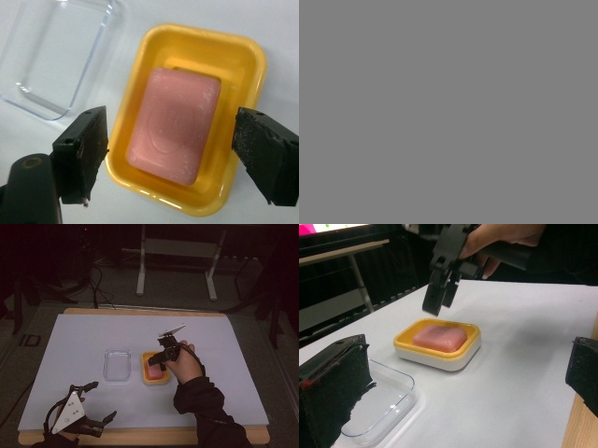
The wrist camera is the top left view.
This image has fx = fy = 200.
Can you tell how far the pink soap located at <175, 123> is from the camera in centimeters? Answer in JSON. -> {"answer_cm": 14.1}
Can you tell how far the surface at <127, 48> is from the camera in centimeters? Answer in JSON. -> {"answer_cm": 20.1}
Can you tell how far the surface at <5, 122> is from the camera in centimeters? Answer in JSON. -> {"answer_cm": 23.0}
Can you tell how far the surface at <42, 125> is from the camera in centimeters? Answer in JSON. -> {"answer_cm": 21.7}
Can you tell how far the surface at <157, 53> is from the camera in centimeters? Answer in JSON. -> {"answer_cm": 17.0}
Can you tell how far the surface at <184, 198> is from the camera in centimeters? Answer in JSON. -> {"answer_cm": 14.4}
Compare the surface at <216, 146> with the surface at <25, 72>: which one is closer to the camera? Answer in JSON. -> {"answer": "surface at <216, 146>"}
